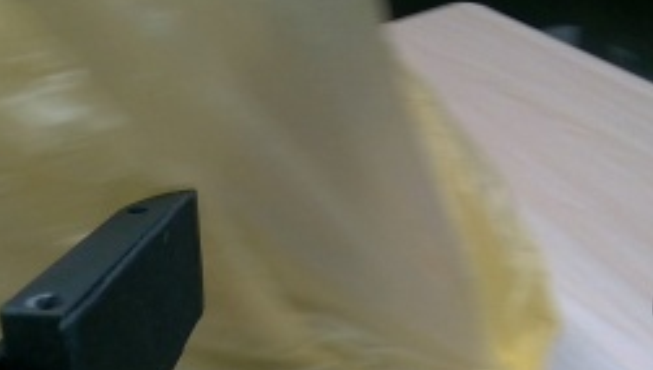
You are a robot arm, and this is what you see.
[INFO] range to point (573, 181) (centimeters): 41.0
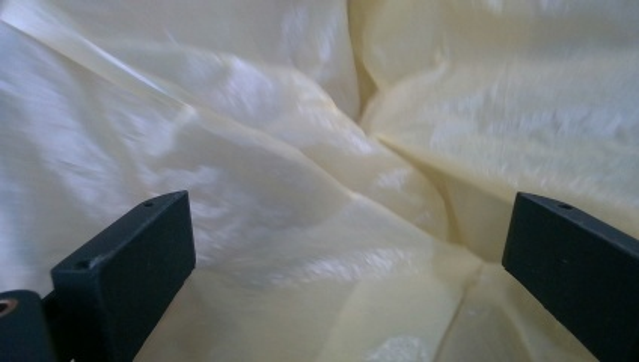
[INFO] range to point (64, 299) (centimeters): 5.4
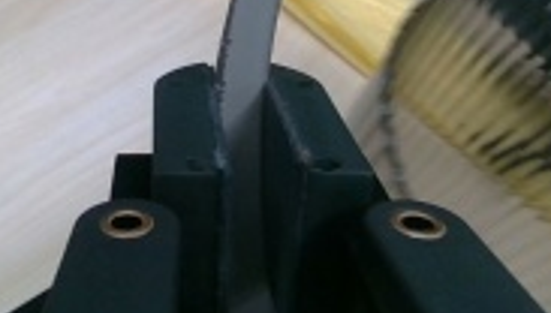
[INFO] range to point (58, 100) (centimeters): 48.8
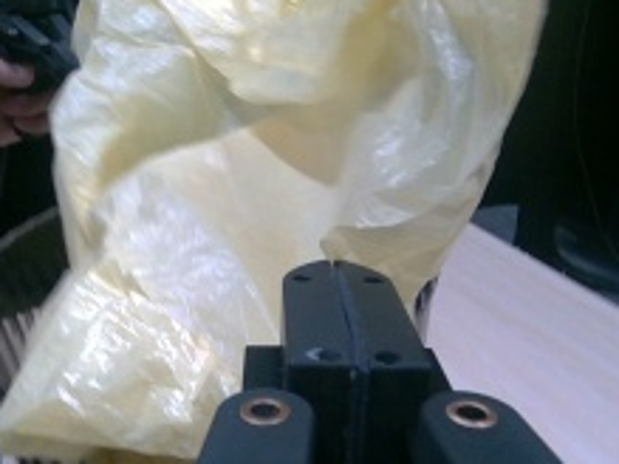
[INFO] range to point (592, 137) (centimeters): 175.2
